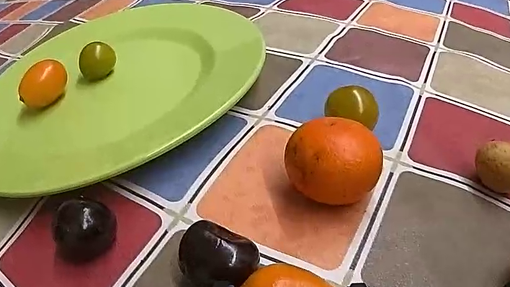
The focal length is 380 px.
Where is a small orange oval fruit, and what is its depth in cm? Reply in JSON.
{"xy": [332, 157], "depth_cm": 14.4}
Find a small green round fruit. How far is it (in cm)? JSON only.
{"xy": [98, 59], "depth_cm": 22.9}
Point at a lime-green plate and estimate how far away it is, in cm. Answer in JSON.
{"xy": [188, 61], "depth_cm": 24.5}
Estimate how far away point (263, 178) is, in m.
0.18
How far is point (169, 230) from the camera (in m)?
0.16
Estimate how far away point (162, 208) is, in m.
0.17
